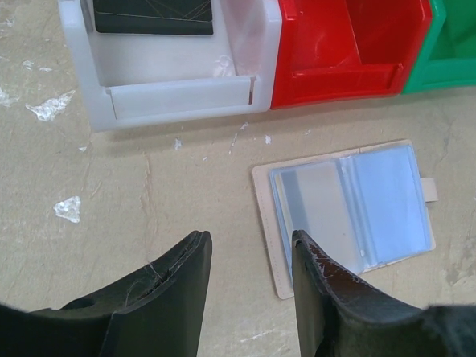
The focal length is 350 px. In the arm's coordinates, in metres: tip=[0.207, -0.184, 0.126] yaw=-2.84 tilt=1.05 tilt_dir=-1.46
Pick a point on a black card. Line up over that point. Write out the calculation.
Black card: pixel (138, 8)
Going straight down, the gripper lands at: (206, 242)
Gap right in the image ≈ -0.059 m
Gap up in the image ≈ 0.169 m
Image right, in the arm's axes = (cos(yaw), sin(yaw)) = (cos(-2.84), sin(-2.84)) = (-0.955, -0.297)
Image up, in the arm's axes = (-sin(yaw), cos(yaw)) = (0.297, -0.955)
Move = gap right × image right + gap up × image up = -0.059 × (-0.955, -0.297) + 0.169 × (0.297, -0.955) = (0.107, -0.144) m
New position = tip + move = (0.207, -0.184) + (0.107, -0.144) = (0.314, -0.328) m
Distance to move = √(0.107² + (-0.144)²) = 0.179 m
Lined up before moving (within 0.02 m)? 0.179 ≥ 0.02, so no
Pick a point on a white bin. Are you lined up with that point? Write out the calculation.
White bin: pixel (221, 80)
Going straight down, the gripper lands at: (206, 242)
Gap right in the image ≈ -0.002 m
Gap up in the image ≈ 0.103 m
Image right, in the arm's axes = (cos(yaw), sin(yaw)) = (cos(-2.84), sin(-2.84)) = (-0.955, -0.297)
Image up, in the arm's axes = (-sin(yaw), cos(yaw)) = (0.297, -0.955)
Move = gap right × image right + gap up × image up = -0.002 × (-0.955, -0.297) + 0.103 × (0.297, -0.955) = (0.033, -0.098) m
New position = tip + move = (0.207, -0.184) + (0.033, -0.098) = (0.240, -0.282) m
Distance to move = √(0.033² + (-0.098)²) = 0.103 m
Lined up (within 0.02 m)? 0.103 ≥ 0.02, so no
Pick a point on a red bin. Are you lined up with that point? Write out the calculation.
Red bin: pixel (356, 27)
Going straight down, the gripper lands at: (206, 242)
Gap right in the image ≈ 0.125 m
Gap up in the image ≈ 0.193 m
Image right, in the arm's axes = (cos(yaw), sin(yaw)) = (cos(-2.84), sin(-2.84)) = (-0.955, -0.297)
Image up, in the arm's axes = (-sin(yaw), cos(yaw)) = (0.297, -0.955)
Move = gap right × image right + gap up × image up = 0.125 × (-0.955, -0.297) + 0.193 × (0.297, -0.955) = (-0.062, -0.221) m
New position = tip + move = (0.207, -0.184) + (-0.062, -0.221) = (0.145, -0.405) m
Distance to move = √((-0.062)² + (-0.221)²) = 0.230 m
Lined up (within 0.02 m)? 0.230 ≥ 0.02, so no
